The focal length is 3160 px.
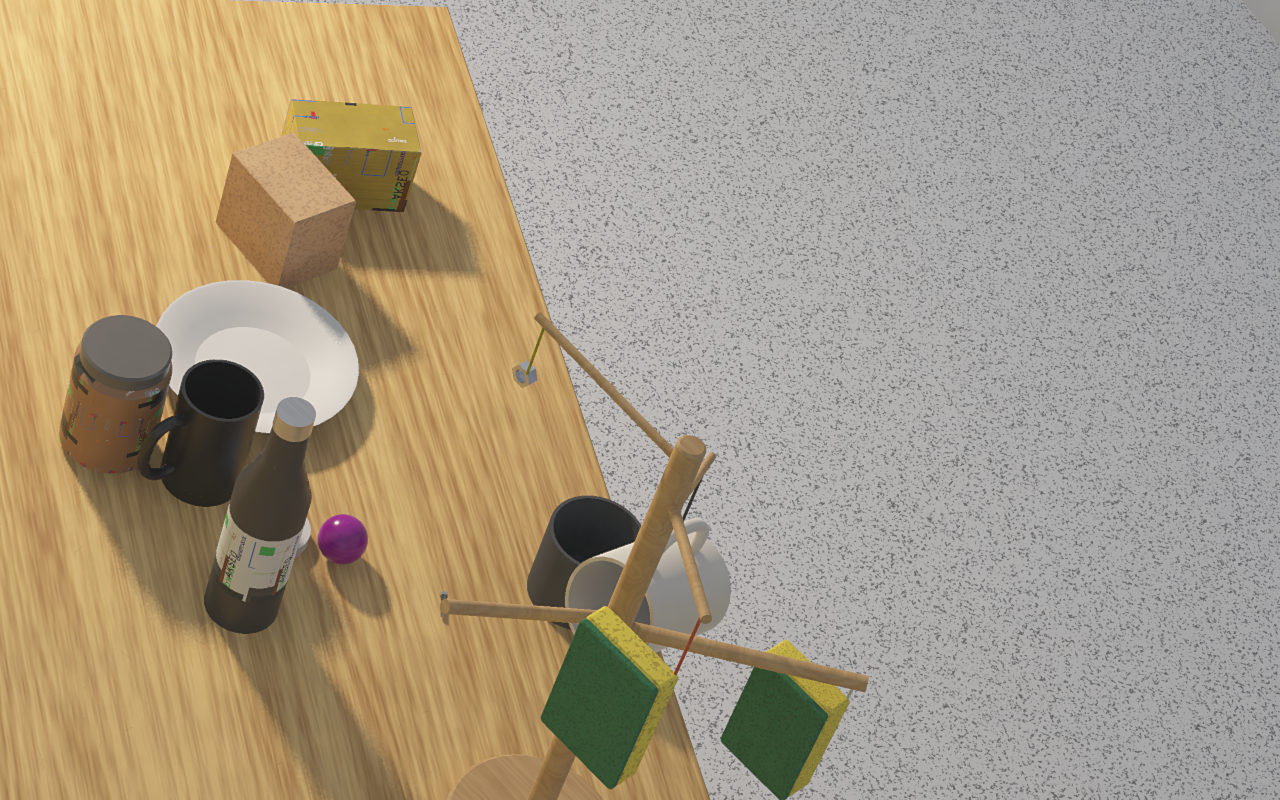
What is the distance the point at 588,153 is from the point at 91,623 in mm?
2052

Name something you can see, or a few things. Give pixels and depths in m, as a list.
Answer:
- plate (265, 343): 2.713 m
- box (285, 211): 2.709 m

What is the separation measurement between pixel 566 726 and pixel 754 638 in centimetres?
171.4

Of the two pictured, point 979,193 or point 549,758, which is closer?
point 549,758

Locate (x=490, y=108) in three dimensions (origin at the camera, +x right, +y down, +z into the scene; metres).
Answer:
(-0.209, -0.408, 4.427)

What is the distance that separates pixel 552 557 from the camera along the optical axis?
2556 millimetres

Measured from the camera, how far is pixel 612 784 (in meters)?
2.178

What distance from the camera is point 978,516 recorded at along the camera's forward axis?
4.141 m

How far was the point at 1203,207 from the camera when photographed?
4712 mm

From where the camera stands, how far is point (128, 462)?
2.562 metres

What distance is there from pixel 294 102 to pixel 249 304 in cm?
20.9

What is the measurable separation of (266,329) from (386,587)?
0.287 meters

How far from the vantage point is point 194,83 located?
114.83 inches

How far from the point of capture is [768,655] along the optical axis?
225.6 cm

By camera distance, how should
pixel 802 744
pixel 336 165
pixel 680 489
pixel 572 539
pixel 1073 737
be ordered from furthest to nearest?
pixel 1073 737 > pixel 336 165 > pixel 572 539 > pixel 802 744 > pixel 680 489

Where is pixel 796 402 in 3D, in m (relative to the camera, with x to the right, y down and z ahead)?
(0.208, 0.003, 4.193)

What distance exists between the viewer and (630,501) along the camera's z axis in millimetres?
3990

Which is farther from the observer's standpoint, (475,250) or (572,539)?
(475,250)
